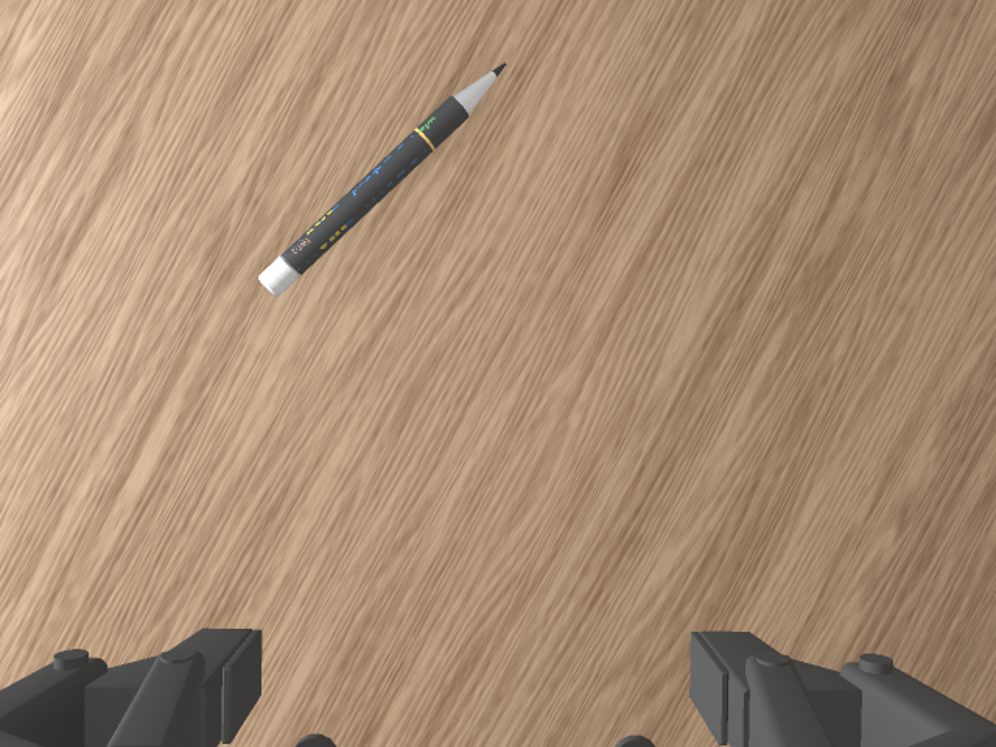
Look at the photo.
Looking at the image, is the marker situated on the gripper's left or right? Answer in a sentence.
It's left for the marker.
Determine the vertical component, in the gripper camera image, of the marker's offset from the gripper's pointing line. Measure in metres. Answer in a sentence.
I'd say 0.123 m up.
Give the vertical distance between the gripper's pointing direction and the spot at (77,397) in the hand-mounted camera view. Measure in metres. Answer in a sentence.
Moving 0.032 m up aligns it.
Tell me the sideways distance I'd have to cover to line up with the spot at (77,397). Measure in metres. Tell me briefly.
Estimate: 0.175 m left.
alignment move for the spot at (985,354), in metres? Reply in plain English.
0.236 m right and 0.051 m up to line up with the spot at (985,354).
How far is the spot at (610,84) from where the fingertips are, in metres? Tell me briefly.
Looks like 0.314 m.
